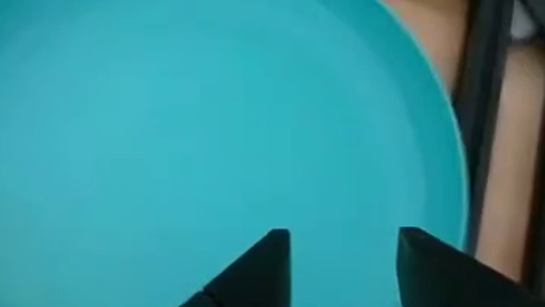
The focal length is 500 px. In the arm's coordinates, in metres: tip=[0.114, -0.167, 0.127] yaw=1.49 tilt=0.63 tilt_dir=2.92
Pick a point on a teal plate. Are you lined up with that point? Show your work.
Teal plate: at (153, 113)
Going straight down, the gripper lands at: (287, 270)
Error right in the picture ~ -0.067 m
Error up in the picture ~ 0.076 m
Picture right, in the arm's axes = (cos(yaw), sin(yaw)) = (cos(1.49), sin(1.49)) = (0.081, 0.997)
Picture up, in the arm's axes = (-sin(yaw), cos(yaw)) = (-0.997, 0.081)
Move = error right * picture right + error up * picture up = -0.067 * (0.081, 0.997) + 0.076 * (-0.997, 0.081) = (-0.081, -0.061) m
Goal = tip + move = (0.114, -0.167) + (-0.081, -0.061) = (0.033, -0.228) m
Distance to move = sqrt((-0.081)**2 + (-0.061)**2) = 0.101 m
Lined up (within 0.02 m)? 0.101 >= 0.02, so no
